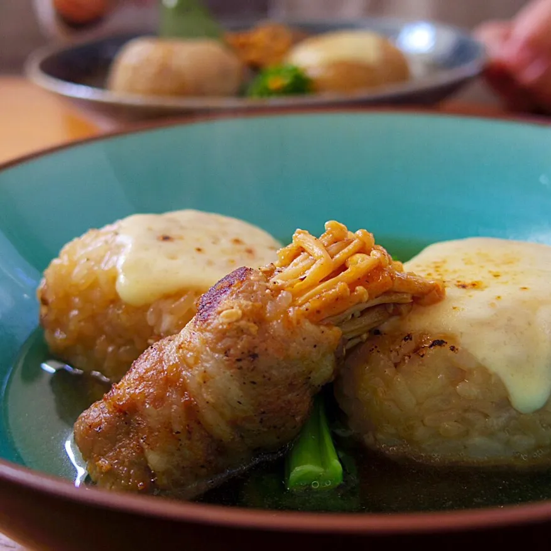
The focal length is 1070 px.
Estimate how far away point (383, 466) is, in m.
0.248
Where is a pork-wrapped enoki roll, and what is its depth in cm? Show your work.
Pixel: (245, 365)
Edge pixels: (95, 480), (386, 254)
Apparent span = sqrt((386 - 95)**2 + (480 - 254)**2) = 368 px
Physical span ~ 8.2 cm
Distance from the camera = focal length * physical span / apparent span = 1070 * 8.2 / 368 = 23.8 cm
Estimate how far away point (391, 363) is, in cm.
24.8
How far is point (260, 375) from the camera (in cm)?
23.1
